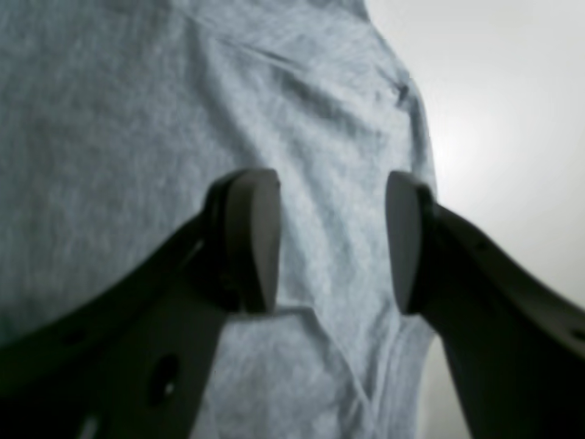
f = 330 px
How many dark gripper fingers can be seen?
Two dark gripper fingers can be seen.
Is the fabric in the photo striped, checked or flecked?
The fabric is flecked, with a mottled, heathered look.
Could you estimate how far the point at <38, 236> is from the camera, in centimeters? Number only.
18.6
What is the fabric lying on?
It is lying on a plain, pale surface.
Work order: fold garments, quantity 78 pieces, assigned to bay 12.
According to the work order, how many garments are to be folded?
The work order calls for 78 pieces to be folded.
